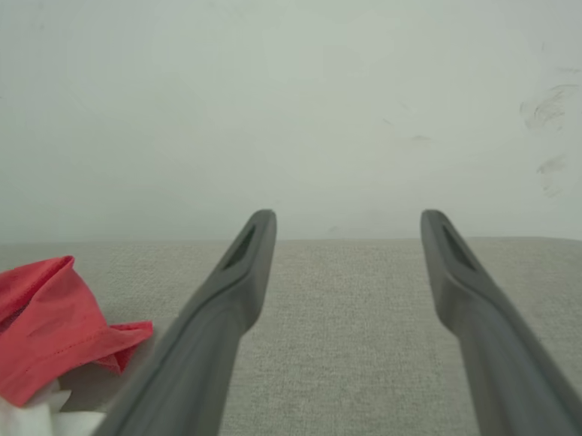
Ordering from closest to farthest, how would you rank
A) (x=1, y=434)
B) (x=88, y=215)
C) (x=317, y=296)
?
(x=1, y=434) → (x=317, y=296) → (x=88, y=215)

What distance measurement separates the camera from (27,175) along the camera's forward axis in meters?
0.67

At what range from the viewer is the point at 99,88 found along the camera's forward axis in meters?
0.58

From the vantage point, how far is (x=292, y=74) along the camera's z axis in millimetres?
523

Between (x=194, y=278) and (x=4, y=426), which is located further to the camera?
(x=194, y=278)

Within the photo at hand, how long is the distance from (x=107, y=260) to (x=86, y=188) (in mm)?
285

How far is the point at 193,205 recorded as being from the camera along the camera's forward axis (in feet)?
2.11

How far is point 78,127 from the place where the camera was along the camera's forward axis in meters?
0.61

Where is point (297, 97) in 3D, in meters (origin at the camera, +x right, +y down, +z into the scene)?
(0.010, -0.177, 0.536)

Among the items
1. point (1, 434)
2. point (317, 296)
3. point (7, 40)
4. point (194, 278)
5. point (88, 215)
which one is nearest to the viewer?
point (1, 434)

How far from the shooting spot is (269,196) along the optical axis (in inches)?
24.13

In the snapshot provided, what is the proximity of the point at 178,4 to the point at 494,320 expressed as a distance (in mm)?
573

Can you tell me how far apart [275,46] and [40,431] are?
1.559 ft

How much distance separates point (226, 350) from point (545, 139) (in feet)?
1.98

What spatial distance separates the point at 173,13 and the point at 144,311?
0.41m

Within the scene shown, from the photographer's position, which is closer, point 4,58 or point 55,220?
point 4,58

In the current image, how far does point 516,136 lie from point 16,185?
2.703 feet

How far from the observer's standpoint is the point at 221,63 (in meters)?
0.53

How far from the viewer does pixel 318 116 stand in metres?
0.54

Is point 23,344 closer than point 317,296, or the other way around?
point 23,344

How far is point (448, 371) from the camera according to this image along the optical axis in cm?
23.9

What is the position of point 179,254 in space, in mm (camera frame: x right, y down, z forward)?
(-121, 40, 431)

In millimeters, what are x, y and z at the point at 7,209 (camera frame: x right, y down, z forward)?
(-495, -16, 704)
